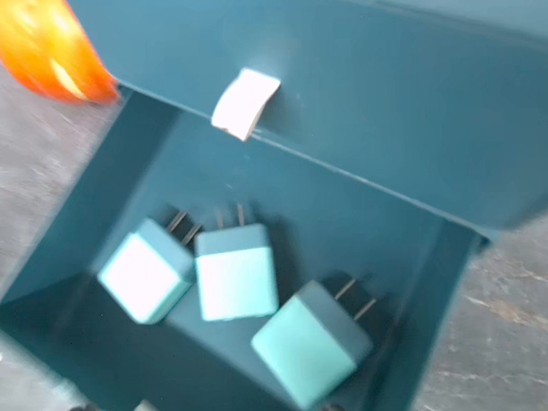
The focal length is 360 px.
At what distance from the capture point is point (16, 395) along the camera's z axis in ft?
0.830

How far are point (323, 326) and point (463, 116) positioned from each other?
10.9 cm

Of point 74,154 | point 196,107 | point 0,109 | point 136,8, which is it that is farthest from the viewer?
point 0,109

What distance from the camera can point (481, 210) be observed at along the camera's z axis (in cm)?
13.4

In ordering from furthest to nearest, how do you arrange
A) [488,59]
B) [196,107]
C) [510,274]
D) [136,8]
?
[510,274] → [196,107] → [136,8] → [488,59]

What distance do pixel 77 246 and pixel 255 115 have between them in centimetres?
14.6

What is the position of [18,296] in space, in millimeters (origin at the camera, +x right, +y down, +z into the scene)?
(-138, 46, 167)

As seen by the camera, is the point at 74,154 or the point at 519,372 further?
the point at 74,154

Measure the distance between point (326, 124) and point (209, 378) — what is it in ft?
0.469

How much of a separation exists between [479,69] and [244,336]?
0.160 metres

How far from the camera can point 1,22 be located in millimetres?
261

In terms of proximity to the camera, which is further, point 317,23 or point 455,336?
point 455,336

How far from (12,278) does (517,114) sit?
0.682 feet

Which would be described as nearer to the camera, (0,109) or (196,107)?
(196,107)

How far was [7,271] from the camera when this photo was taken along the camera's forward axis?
0.958 feet

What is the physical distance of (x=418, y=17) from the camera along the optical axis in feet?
0.288

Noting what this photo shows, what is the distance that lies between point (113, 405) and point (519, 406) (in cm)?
25.6

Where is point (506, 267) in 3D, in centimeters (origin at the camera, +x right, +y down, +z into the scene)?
(16.3, 4.3, 29.5)

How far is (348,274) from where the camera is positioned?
212mm

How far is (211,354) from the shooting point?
0.651 feet

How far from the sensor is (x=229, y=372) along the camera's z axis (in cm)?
19.5

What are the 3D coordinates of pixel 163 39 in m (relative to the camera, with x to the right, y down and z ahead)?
(-0.043, -0.058, 0.131)

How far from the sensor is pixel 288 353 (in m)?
0.175
